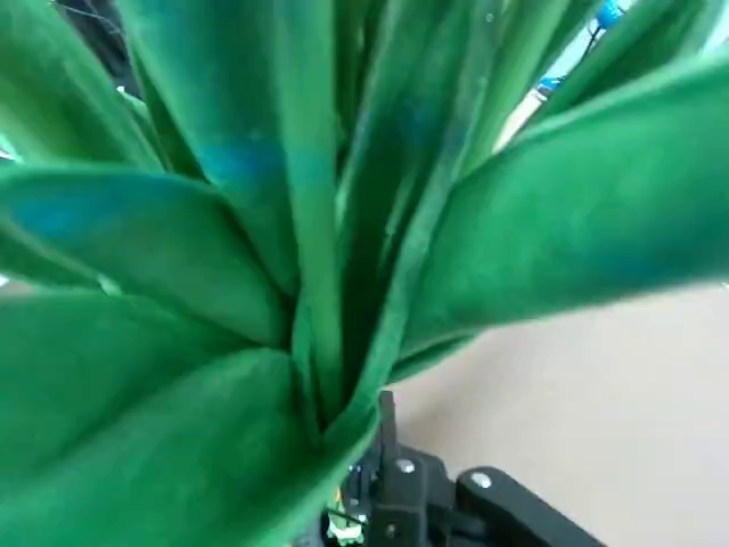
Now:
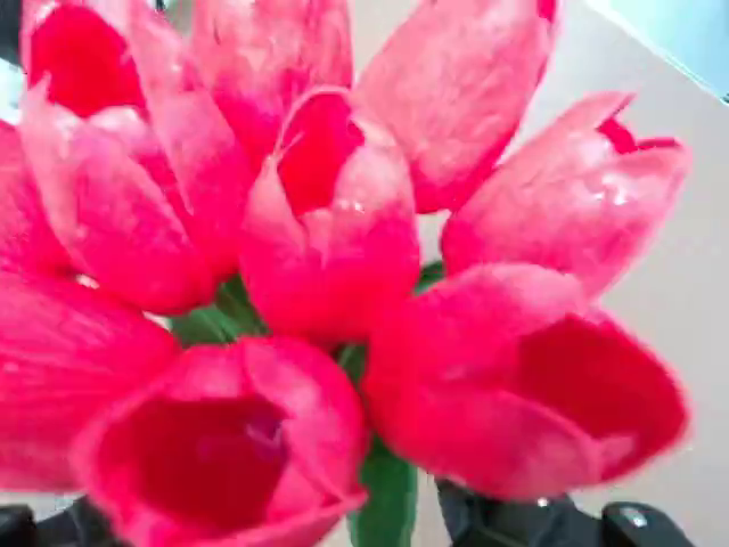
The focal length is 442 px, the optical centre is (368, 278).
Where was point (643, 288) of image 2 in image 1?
[635, 434]
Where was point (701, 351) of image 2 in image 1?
[682, 501]
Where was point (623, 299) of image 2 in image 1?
[617, 441]
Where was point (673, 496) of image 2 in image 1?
out of view
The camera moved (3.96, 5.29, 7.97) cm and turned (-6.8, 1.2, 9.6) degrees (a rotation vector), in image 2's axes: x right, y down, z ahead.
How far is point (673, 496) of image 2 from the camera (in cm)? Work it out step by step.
In image 1: out of view, so can't triangulate
Depth by eye ≈ 37.7 cm
